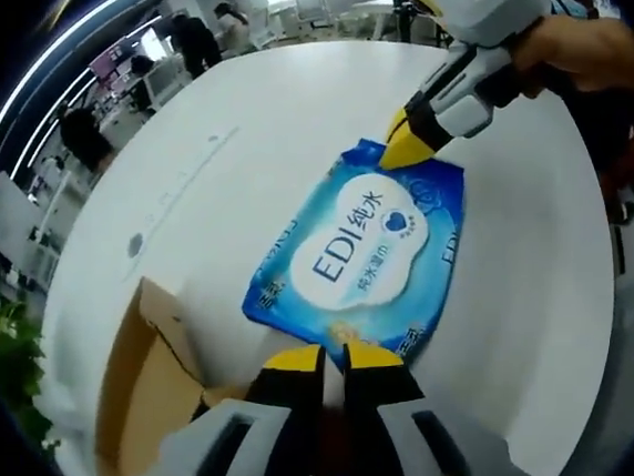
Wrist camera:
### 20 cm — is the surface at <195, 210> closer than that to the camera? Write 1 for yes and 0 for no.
0

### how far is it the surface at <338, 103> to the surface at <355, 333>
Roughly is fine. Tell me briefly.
Around 30 cm, point to point.

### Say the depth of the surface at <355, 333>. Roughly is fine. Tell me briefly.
About 13 cm from the camera.

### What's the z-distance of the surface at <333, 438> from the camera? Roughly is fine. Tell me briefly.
Roughly 12 cm from the viewpoint.

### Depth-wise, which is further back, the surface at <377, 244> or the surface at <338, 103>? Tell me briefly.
the surface at <338, 103>

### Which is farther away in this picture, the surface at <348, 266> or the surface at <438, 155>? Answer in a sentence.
The farther one is the surface at <438, 155>.

